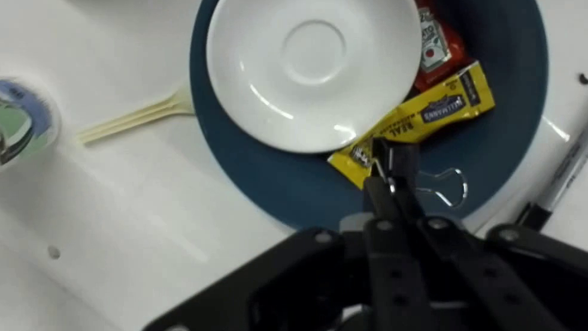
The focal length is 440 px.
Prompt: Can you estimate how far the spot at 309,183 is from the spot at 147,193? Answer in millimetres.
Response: 148 mm

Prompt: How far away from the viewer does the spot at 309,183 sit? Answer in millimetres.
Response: 272 mm

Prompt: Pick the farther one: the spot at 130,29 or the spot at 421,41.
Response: the spot at 130,29

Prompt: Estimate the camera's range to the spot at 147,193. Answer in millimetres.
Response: 350 mm

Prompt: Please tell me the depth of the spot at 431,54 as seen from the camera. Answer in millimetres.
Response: 241 mm

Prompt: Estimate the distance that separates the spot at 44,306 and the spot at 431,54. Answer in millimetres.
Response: 413 mm

